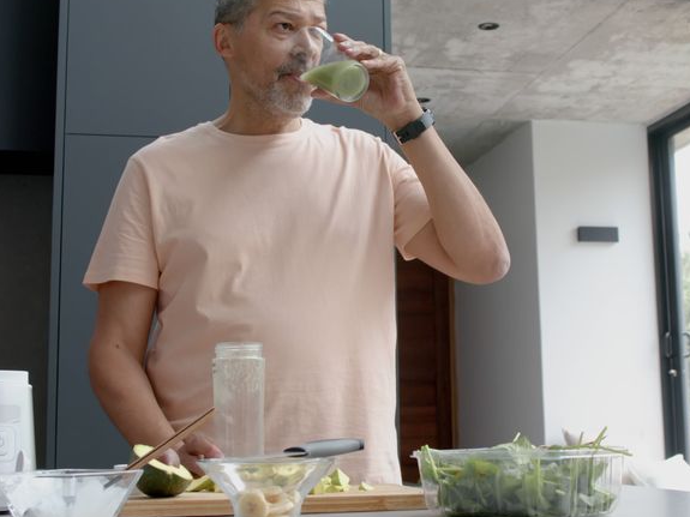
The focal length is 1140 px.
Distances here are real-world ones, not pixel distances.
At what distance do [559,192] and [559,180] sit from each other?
0.07m

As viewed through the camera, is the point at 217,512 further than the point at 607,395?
No

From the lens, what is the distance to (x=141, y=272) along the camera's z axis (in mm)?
1783

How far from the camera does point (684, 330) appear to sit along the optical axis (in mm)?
5876

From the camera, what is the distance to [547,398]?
584cm

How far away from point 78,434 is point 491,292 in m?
4.15

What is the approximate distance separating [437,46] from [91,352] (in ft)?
11.0

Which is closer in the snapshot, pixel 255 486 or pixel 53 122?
pixel 255 486

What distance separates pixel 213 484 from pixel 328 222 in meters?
0.63

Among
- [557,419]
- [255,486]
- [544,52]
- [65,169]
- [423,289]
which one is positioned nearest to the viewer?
[255,486]

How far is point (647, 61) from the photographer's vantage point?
5021mm

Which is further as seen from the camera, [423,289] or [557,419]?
[423,289]

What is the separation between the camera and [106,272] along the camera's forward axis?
1781mm

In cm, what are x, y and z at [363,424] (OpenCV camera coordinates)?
(3, 26, 177)

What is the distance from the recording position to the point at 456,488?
103cm

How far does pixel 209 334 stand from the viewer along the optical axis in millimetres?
1734

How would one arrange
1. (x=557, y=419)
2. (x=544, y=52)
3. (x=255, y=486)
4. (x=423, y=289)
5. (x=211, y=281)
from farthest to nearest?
(x=423, y=289) → (x=557, y=419) → (x=544, y=52) → (x=211, y=281) → (x=255, y=486)

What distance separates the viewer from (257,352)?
1.36 metres

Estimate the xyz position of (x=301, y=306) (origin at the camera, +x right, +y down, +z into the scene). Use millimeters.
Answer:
(-67, 74, 1768)

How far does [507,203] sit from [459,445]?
69.0 inches

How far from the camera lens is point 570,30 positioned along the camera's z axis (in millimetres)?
4604

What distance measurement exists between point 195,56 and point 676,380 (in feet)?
12.0

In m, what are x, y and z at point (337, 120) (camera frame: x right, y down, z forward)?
(-0.02, -0.39, 3.22)
